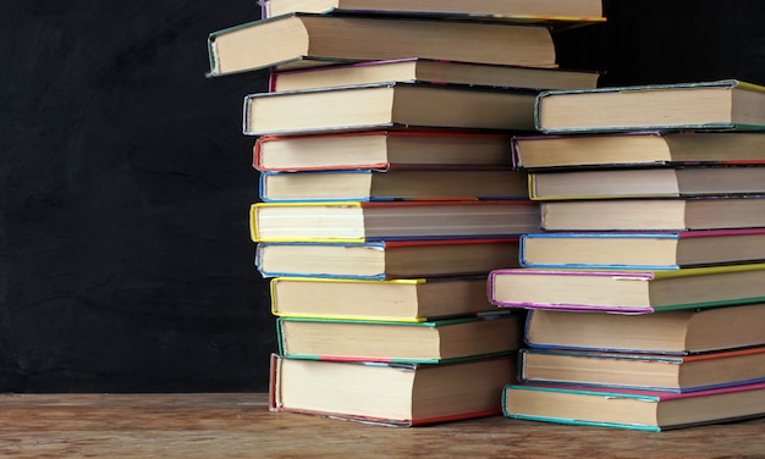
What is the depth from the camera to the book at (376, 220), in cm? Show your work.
Edge pixels: (248, 224), (540, 220)
Real size across the line of sight ≈ 22.4 cm
Apparent size = sqrt((540 - 248)^2 + (224 - 220)^2) = 292 px
Focal length ≈ 2390 px
Depth = focal length * real size / apparent size = 2390 * 22.4 / 292 = 183.3 cm
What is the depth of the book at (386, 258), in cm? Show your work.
Edge pixels: (255, 263), (519, 257)
Real size across the line of sight ≈ 20.2 cm
Apparent size = sqrt((519 - 255)^2 + (263 - 257)^2) = 264 px
Depth = focal length * real size / apparent size = 2390 * 20.2 / 264 = 182.9 cm
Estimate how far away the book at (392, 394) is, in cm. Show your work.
Edge pixels: (270, 380), (514, 382)
Real size across the line of sight ≈ 18.7 cm
Apparent size = sqrt((514 - 270)^2 + (382 - 380)^2) = 244 px
Depth = focal length * real size / apparent size = 2390 * 18.7 / 244 = 183.2 cm
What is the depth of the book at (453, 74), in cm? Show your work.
Edge pixels: (270, 76), (599, 74)
Real size across the line of sight ≈ 25.2 cm
Apparent size = sqrt((599 - 270)^2 + (76 - 74)^2) = 329 px
Depth = focal length * real size / apparent size = 2390 * 25.2 / 329 = 183.1 cm
